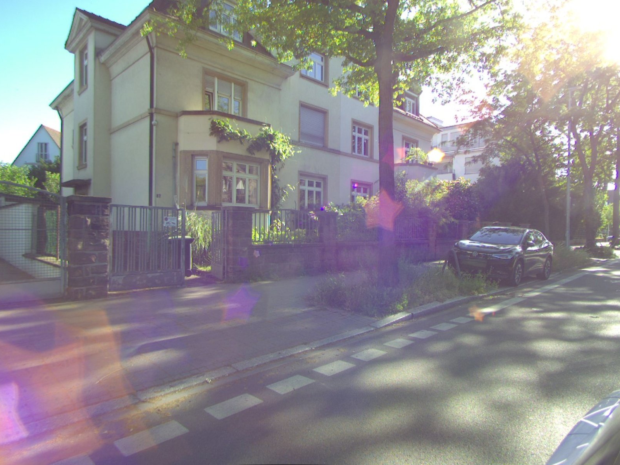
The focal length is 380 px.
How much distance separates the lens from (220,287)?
8.24m

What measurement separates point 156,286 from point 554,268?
1430cm

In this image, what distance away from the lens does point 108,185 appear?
616 inches

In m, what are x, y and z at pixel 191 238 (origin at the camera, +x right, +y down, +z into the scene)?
(-3.68, 0.18, 11.70)

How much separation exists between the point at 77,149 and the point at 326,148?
1161 centimetres

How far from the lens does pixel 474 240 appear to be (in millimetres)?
12015

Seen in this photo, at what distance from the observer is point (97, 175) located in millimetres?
15315

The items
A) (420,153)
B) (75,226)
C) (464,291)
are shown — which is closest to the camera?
(75,226)

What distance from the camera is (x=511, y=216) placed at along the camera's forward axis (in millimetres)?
27138

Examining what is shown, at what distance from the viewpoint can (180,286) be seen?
26.8ft

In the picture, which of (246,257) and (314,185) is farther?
(314,185)

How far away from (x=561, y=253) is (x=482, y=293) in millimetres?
8896

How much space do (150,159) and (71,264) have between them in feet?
22.5

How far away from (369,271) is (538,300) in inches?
143

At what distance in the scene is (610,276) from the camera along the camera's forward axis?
1314 centimetres

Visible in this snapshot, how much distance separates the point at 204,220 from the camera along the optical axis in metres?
12.6

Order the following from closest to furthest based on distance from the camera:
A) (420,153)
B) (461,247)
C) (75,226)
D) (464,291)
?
1. (75,226)
2. (464,291)
3. (461,247)
4. (420,153)

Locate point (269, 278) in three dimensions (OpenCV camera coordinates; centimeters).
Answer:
(-105, 112, 964)

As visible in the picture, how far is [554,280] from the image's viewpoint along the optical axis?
1238cm

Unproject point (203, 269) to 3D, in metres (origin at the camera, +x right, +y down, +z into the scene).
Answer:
(-3.01, 1.00, 10.70)

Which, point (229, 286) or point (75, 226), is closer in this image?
point (75, 226)

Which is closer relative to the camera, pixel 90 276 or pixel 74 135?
pixel 90 276

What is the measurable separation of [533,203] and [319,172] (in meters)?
17.5
